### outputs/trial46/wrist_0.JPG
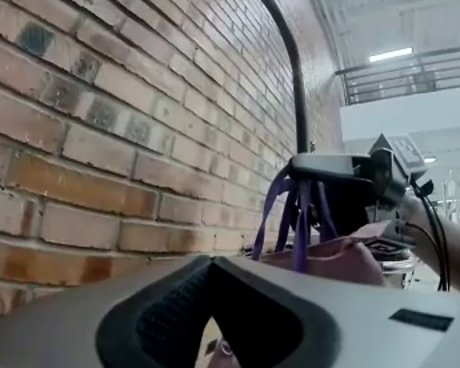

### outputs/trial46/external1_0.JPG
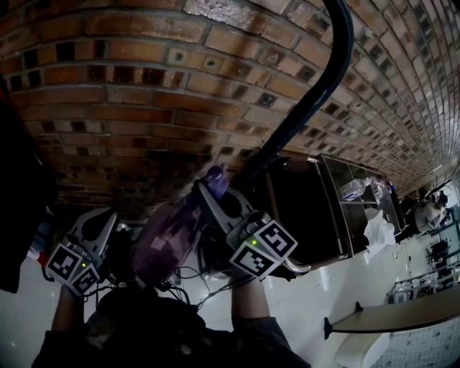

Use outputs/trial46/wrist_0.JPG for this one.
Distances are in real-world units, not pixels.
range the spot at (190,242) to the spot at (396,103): 424 cm.
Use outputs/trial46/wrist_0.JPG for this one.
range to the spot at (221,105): 55 cm.
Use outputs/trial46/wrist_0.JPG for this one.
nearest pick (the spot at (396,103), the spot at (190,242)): The spot at (190,242).
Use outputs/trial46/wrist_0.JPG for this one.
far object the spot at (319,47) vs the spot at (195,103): The spot at (319,47).
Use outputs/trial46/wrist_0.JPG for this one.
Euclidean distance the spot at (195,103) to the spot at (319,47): 273 cm.
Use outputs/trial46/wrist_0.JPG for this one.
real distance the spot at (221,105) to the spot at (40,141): 45 cm.
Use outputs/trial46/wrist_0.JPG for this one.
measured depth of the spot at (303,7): 182 cm.
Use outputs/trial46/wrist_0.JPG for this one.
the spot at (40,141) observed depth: 22 cm.
